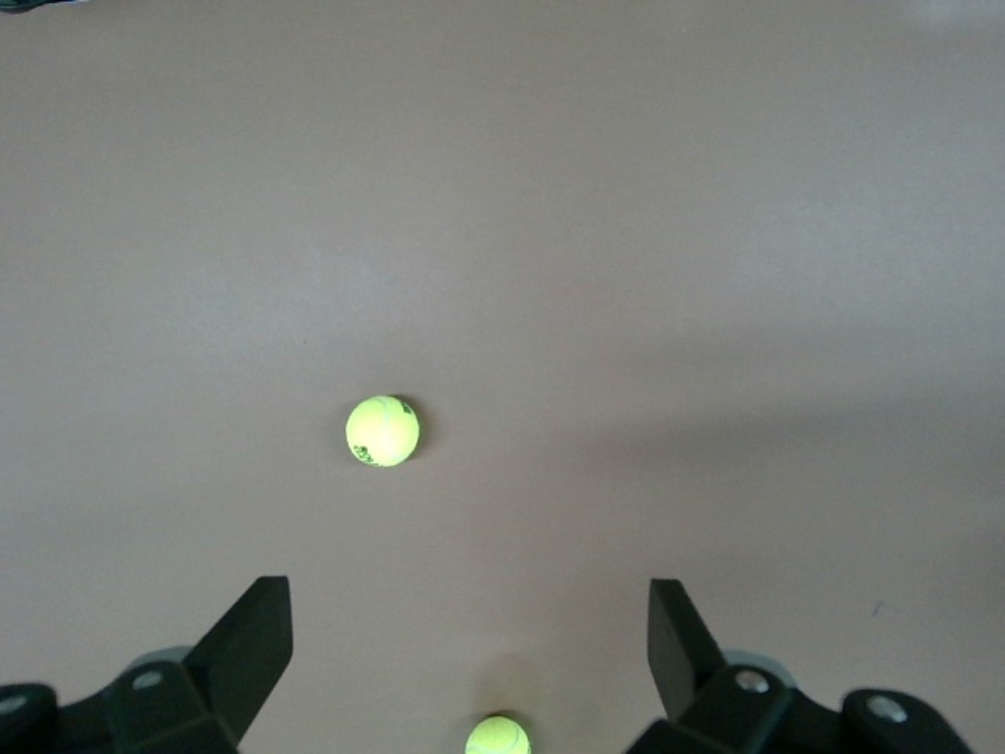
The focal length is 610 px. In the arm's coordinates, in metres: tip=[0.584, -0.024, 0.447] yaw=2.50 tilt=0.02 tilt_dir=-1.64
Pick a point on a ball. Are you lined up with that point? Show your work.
Ball: pixel (382, 428)
Spot straight below the gripper: (504, 415)
Error right in the image ≈ -0.114 m
Error up in the image ≈ -0.005 m
Image right, in the arm's axes = (cos(yaw), sin(yaw)) = (cos(2.50), sin(2.50)) = (-0.801, 0.598)
Image up, in the arm's axes = (-sin(yaw), cos(yaw)) = (-0.598, -0.801)
Move = error right · image right + error up · image up = -0.114 · (-0.801, 0.598) + (-0.005) · (-0.598, -0.801) = (0.094, -0.064) m
Target = tip + move = (0.584, -0.024) + (0.094, -0.064) = (0.678, -0.088) m
Length of the move = √(0.094² + (-0.064)²) = 0.114 m
Lined up (within 0.02 m)? 0.114 ≥ 0.02, so no
